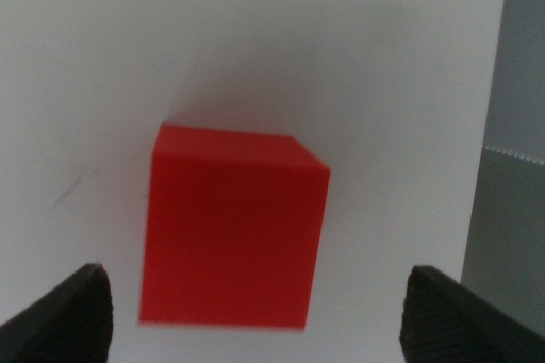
**Question:** What's the forward offset of the red cube near (238, 182) from the fingertips along the tool axis, in inches? Use a full sentence.
**Answer:** Along the tool axis, the red cube near (238, 182) sits beyond the tool tip by 0.8 inches.

**Question:** how to center the jaws on the red cube near (238, 182)? left or right, up or down, how much
Answer in inches. Use a full sentence.
**Answer:** Lining up the fingers on the red cube near (238, 182) means moving them 0.2 inches to the left and 1.0 inches up.

